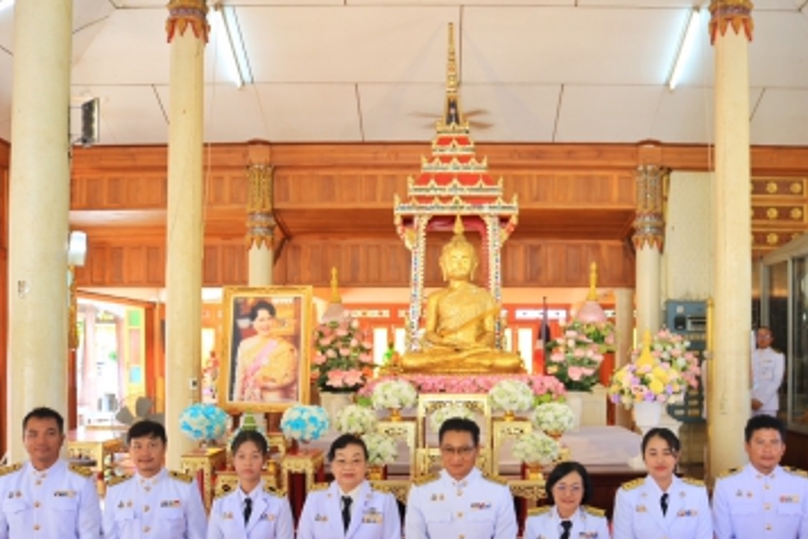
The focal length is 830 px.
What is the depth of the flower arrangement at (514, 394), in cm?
500.4
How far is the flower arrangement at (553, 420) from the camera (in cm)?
494.1
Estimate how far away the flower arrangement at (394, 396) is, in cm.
512.5
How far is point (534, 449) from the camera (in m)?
4.75
